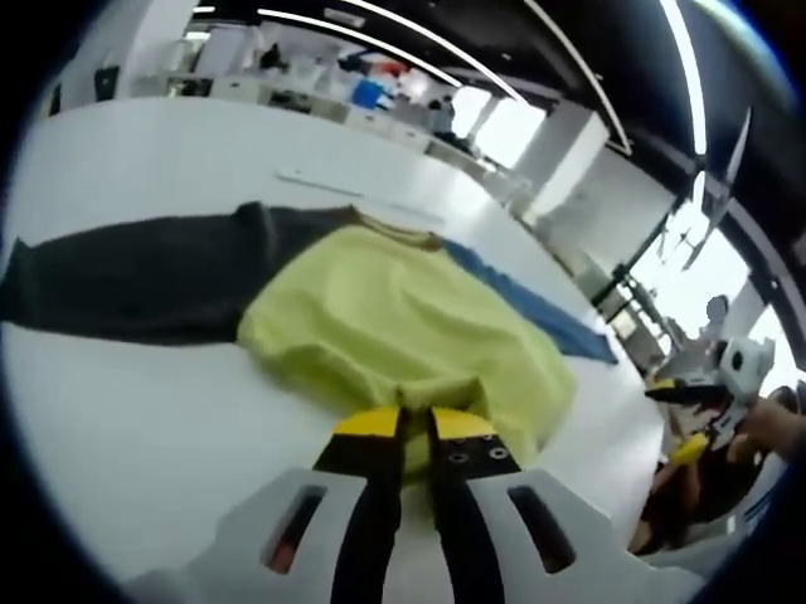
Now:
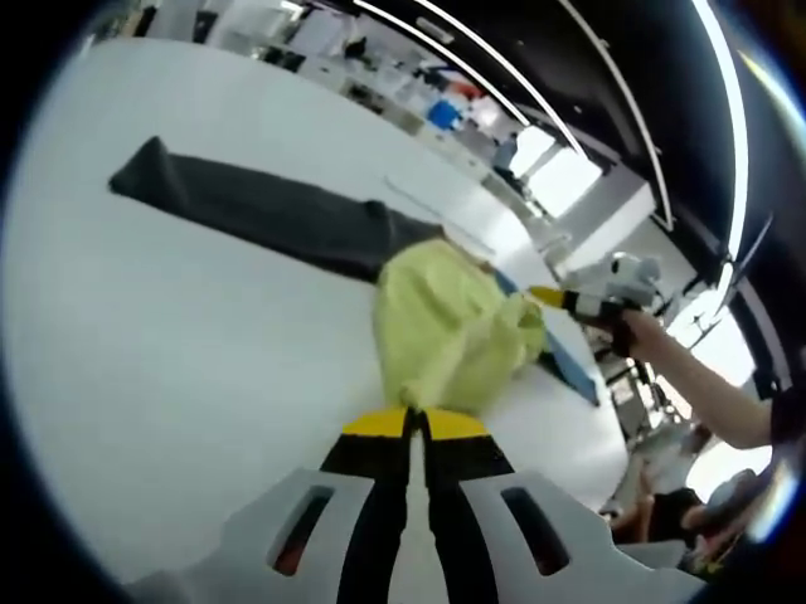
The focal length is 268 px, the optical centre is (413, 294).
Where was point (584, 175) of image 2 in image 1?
[529, 120]
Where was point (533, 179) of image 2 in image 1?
[479, 136]
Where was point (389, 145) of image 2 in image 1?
[294, 133]
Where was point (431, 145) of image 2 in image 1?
[361, 127]
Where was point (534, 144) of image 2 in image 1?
[471, 102]
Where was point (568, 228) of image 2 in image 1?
[526, 175]
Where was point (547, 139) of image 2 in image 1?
[483, 94]
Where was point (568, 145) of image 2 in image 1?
[506, 95]
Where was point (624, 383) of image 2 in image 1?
[625, 317]
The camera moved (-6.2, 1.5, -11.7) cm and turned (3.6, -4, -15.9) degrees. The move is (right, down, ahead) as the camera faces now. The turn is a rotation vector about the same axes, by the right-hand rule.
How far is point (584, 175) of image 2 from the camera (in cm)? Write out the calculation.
In image 1: (529, 120)
Lens distortion: too large to triangulate
Estimated depth ≈ 404.6 cm
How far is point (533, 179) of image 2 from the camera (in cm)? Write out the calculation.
In image 1: (479, 136)
Lens distortion: too large to triangulate
Estimated depth ≈ 497.8 cm
